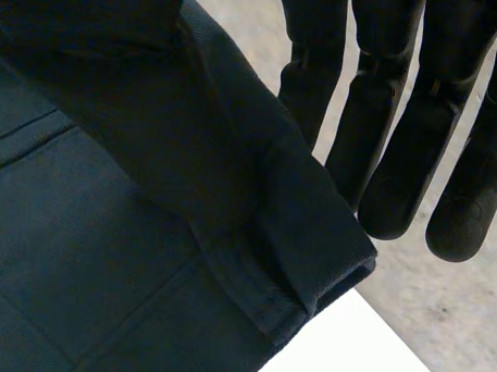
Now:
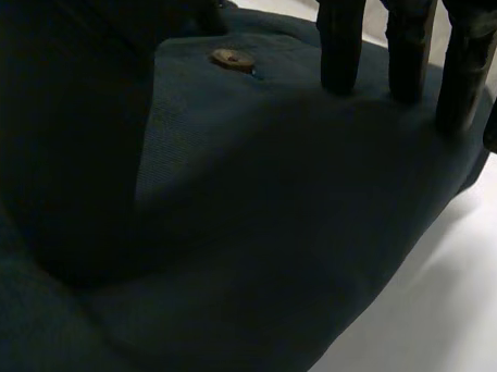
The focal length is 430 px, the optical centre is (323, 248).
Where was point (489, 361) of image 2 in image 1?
out of view
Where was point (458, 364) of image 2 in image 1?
out of view
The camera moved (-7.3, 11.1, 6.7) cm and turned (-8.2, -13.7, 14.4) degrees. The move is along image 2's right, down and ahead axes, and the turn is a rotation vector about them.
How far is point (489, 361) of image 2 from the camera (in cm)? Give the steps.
Match in image 1: out of view, so can't triangulate
Depth ≈ 16.4 cm
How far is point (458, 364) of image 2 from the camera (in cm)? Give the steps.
Match in image 1: out of view, so can't triangulate
Depth ≈ 15.9 cm
